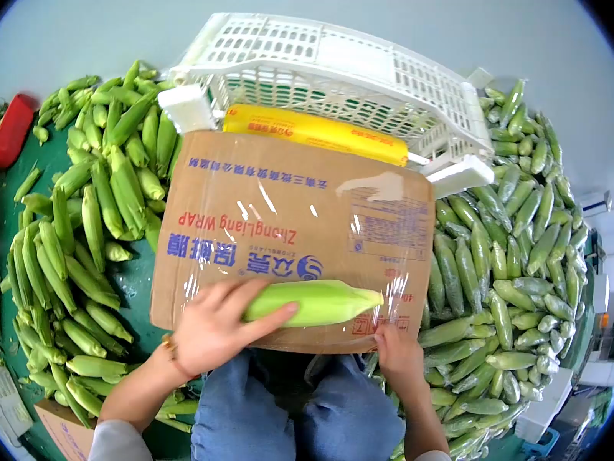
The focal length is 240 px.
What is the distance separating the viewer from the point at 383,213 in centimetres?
40.5

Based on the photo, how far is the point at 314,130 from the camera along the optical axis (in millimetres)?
469

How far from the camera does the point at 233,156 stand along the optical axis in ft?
1.205

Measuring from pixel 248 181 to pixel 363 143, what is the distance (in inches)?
10.67

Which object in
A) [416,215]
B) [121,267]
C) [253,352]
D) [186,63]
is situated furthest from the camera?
[121,267]

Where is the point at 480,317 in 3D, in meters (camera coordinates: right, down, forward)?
(0.555, 0.275, 0.568)

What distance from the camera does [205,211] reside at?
34.4cm

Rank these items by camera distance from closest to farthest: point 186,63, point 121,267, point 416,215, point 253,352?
point 186,63
point 253,352
point 416,215
point 121,267

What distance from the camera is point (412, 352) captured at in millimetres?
304

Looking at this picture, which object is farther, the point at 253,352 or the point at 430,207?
the point at 430,207

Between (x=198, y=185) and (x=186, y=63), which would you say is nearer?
(x=186, y=63)

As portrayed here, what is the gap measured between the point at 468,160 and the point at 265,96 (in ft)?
1.441

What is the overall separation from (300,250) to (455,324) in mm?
546

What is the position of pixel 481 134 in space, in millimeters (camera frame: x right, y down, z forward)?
(305, -164, 304)

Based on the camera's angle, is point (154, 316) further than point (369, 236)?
No

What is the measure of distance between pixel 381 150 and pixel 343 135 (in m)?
0.091

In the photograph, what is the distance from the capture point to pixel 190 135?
0.358 meters

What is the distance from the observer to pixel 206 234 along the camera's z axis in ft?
1.108

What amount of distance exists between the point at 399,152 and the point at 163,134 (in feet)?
2.078

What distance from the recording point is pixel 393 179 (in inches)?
16.52

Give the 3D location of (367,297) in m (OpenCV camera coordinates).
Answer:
(0.075, 0.083, 0.278)

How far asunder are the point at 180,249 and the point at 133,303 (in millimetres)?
431

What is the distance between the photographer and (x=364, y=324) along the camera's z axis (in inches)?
14.69
